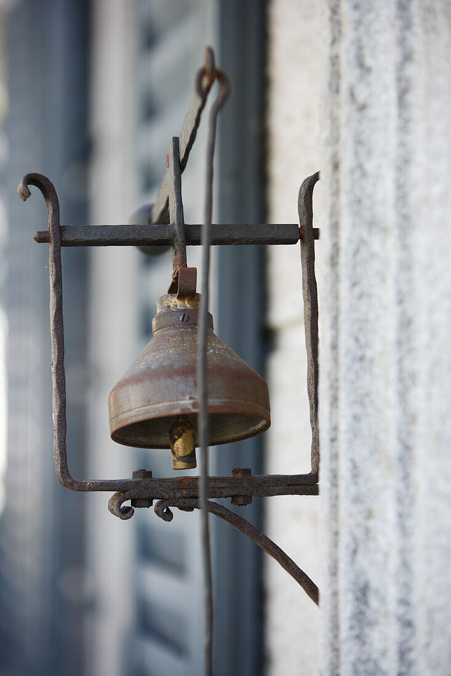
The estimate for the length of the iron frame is 15.7 in.
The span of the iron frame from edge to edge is 7.6 in.
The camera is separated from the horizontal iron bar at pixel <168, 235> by 29.2 in.
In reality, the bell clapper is 0.7 in wide.
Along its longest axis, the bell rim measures 4.4 in.
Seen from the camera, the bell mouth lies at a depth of 32.7 in.
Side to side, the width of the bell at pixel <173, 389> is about 4.9 in.
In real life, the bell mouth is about 5.0 in long.
